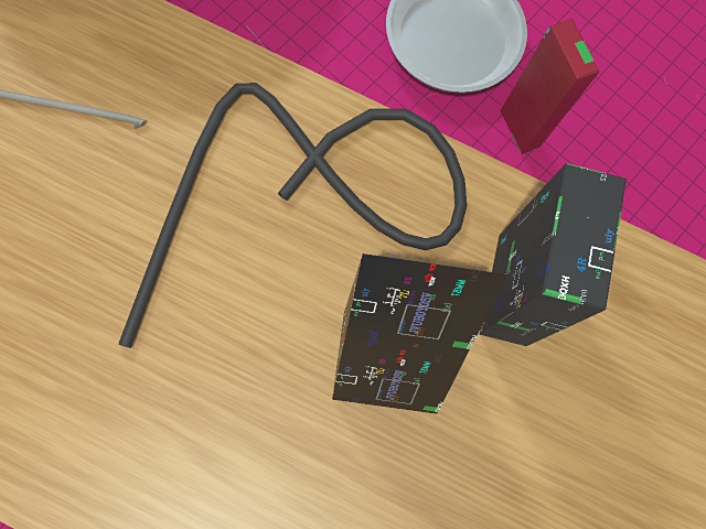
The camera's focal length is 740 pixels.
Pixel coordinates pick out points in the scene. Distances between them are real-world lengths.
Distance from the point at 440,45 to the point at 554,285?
approximately 18 cm
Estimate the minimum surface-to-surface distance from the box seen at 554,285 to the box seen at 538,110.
approximately 5 cm
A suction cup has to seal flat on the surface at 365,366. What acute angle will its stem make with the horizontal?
approximately 21°
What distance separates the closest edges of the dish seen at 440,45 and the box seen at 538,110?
approximately 1 cm
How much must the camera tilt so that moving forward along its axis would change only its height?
approximately 15°
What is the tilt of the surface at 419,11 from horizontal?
approximately 0°
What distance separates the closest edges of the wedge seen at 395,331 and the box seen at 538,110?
approximately 10 cm
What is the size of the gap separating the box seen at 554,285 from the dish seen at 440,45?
approximately 7 cm
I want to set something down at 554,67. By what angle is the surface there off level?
approximately 90°
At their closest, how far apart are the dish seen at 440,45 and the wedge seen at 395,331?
approximately 12 cm
